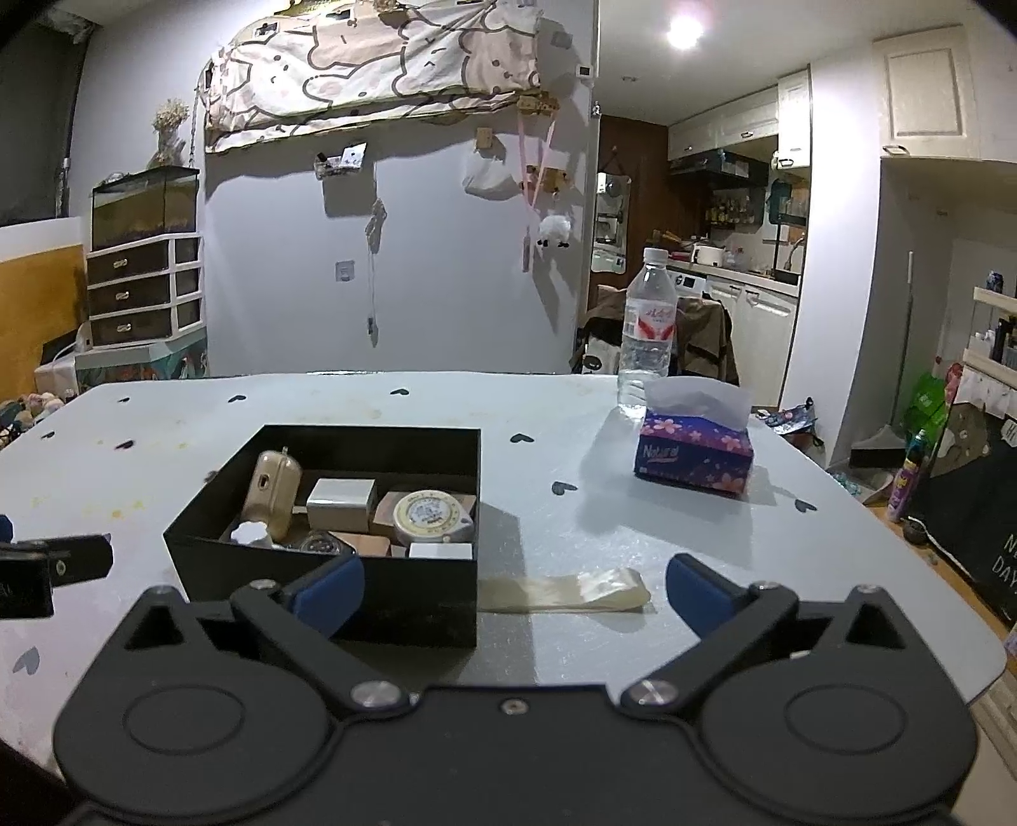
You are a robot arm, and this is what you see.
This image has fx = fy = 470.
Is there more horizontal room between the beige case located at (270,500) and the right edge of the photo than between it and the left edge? Yes.
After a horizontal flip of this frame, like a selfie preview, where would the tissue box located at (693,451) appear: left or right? Left.
